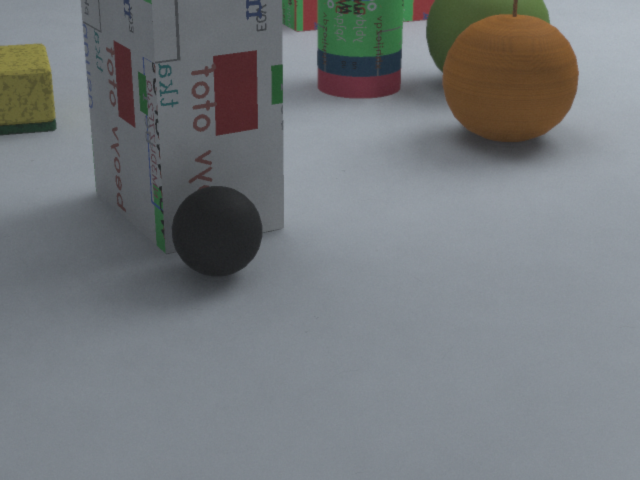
Q1. The ball at (217, 231) width?
A) 2.7 cm
B) 3.9 cm
A1. B

Q2. Estimate depth: the ball at (217, 231).
A) 101.0 cm
B) 47.2 cm
A2. B

